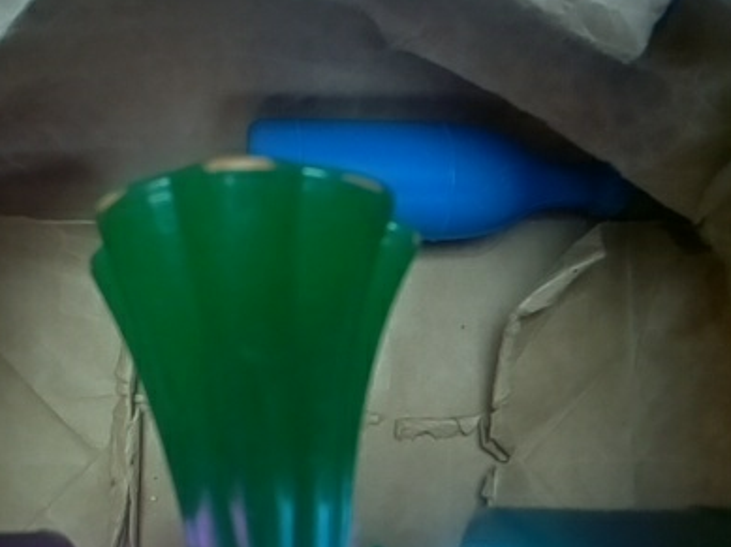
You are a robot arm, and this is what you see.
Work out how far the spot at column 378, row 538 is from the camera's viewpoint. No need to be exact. 18 cm
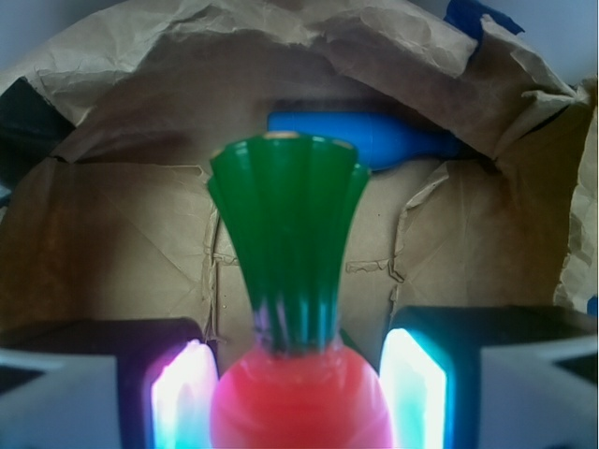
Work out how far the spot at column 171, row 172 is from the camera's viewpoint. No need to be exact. 18 cm
